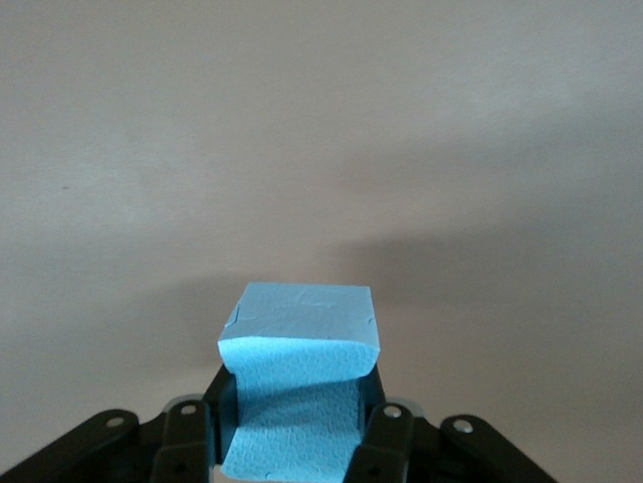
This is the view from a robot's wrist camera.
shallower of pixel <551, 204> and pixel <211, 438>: Pixel <211, 438>
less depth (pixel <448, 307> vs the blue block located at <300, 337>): The blue block located at <300, 337>
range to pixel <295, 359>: 13 cm
